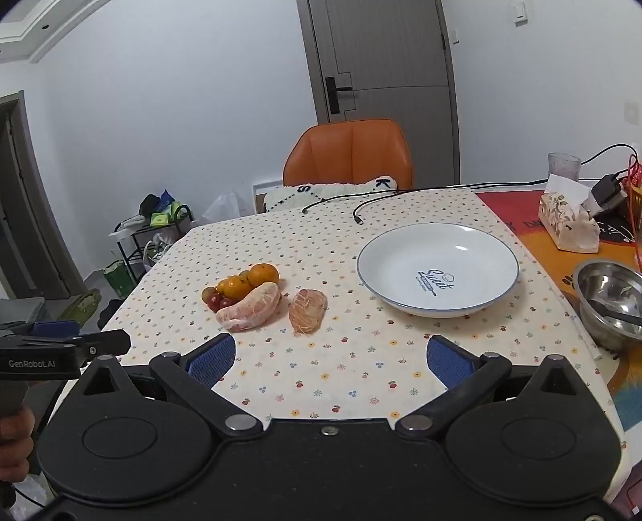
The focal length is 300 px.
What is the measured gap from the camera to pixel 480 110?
128.0 cm

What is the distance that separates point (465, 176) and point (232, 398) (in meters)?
1.868

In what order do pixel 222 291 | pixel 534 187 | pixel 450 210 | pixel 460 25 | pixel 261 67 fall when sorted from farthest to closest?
pixel 261 67
pixel 460 25
pixel 534 187
pixel 450 210
pixel 222 291

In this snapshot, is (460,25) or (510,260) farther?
(460,25)

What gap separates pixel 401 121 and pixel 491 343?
67.05 inches

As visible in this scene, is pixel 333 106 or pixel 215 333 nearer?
pixel 215 333

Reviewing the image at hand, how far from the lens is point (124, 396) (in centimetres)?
5.4

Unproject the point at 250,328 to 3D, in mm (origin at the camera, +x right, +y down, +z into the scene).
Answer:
(-98, 77, 356)

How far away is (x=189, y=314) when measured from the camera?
397mm

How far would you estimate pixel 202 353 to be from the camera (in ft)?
0.328

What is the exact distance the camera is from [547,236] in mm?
425

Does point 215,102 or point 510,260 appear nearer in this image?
point 510,260

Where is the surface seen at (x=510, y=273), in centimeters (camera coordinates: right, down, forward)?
(21.5, 0.9, 31.1)

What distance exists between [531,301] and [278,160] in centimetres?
175.3

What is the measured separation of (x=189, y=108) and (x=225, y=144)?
36.7 centimetres

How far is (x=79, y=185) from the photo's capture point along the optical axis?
1.806 metres

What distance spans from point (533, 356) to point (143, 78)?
234.7 centimetres

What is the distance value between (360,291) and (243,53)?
1.782 m

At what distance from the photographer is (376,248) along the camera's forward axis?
1.351 feet

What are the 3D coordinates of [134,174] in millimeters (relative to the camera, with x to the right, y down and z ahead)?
(-1449, -674, 1804)

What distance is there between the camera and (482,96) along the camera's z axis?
3.976ft

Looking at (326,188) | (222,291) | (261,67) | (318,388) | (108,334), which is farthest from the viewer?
(261,67)

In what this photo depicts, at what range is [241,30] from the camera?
1.347 m
